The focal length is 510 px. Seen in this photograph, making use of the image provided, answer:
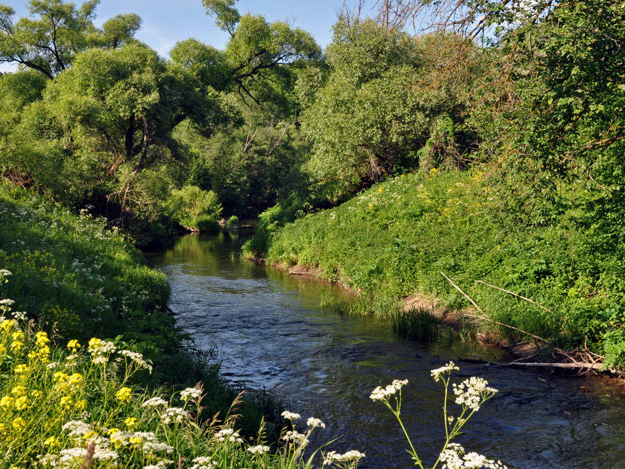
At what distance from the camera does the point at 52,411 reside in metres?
4.29

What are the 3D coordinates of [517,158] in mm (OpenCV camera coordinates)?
(3525, -1316, 8931)

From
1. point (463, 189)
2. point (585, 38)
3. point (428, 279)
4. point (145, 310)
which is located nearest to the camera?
point (585, 38)

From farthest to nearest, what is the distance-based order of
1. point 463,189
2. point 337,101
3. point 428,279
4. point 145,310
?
point 337,101 > point 463,189 > point 428,279 > point 145,310

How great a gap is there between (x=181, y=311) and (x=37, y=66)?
27.7m

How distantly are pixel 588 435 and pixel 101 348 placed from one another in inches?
279

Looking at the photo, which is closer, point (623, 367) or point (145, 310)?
point (623, 367)

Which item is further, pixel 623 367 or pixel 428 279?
pixel 428 279

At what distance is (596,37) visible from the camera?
7709 millimetres

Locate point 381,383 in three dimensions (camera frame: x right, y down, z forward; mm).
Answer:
(1266, 2763, 9632)

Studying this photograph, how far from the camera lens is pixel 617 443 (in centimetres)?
754

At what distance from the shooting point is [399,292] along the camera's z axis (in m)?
15.9

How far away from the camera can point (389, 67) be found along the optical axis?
2643 cm

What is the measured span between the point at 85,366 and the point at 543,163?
7647mm

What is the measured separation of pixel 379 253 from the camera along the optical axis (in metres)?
18.1

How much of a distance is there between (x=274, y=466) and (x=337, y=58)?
25937mm

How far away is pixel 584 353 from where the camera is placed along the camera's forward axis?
409 inches

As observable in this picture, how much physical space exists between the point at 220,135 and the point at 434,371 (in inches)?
1879

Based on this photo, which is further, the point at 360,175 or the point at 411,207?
the point at 360,175

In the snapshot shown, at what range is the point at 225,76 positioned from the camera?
33443mm

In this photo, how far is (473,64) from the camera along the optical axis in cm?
988

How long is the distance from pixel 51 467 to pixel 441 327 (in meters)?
11.1

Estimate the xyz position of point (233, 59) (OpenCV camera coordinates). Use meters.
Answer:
(-5.30, -11.81, 33.56)
